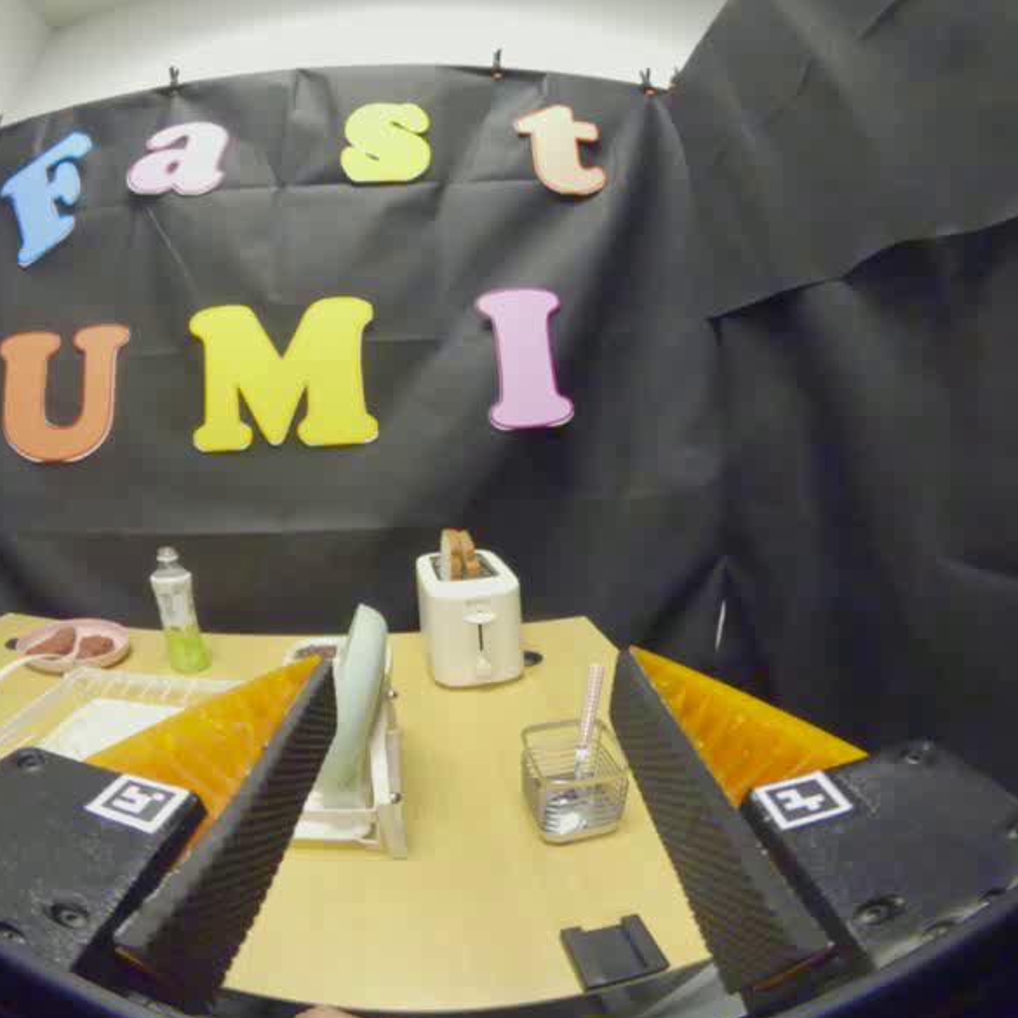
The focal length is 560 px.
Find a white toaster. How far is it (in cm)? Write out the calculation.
Pixel: (468, 613)
Opposite edges: (419, 621), (520, 613)
Size in the image = √((520 - 419)² + (621 - 613)²) = 101 px
True size ≈ 12.8 cm
Distance = focal length · true size / size in the image = 560 · 12.8 / 101 = 71.0 cm
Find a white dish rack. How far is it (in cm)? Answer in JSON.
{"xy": [113, 709], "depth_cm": 50.2}
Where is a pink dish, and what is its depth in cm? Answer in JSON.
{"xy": [72, 644], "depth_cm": 67.6}
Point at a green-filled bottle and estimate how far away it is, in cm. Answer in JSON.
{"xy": [178, 609], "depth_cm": 67.8}
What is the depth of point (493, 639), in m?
0.680
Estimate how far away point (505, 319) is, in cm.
103.9
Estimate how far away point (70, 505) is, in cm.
85.4
